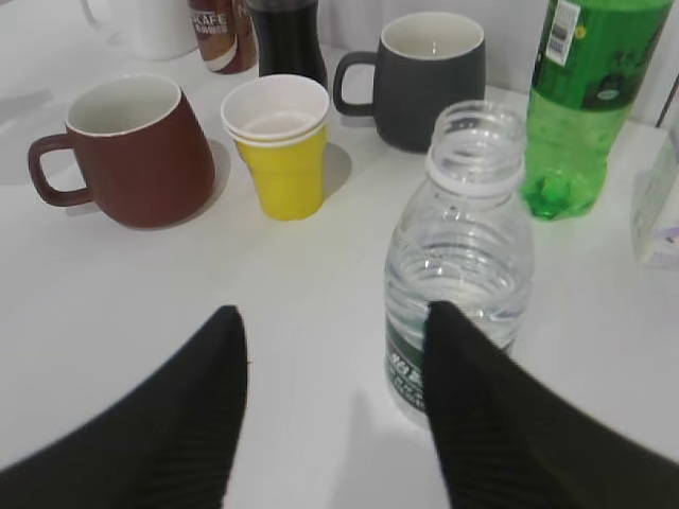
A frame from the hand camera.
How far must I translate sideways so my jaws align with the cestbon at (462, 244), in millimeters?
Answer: I'd say 46 millimeters to the right.
